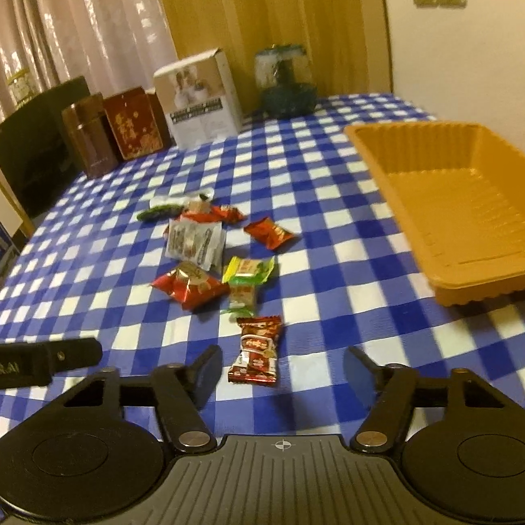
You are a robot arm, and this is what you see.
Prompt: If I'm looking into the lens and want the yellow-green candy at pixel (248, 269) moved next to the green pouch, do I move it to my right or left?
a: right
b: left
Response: a

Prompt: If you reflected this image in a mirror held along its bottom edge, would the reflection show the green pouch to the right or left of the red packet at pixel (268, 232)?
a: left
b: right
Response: a

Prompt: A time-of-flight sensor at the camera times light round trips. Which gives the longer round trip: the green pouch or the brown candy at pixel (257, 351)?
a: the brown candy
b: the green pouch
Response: b

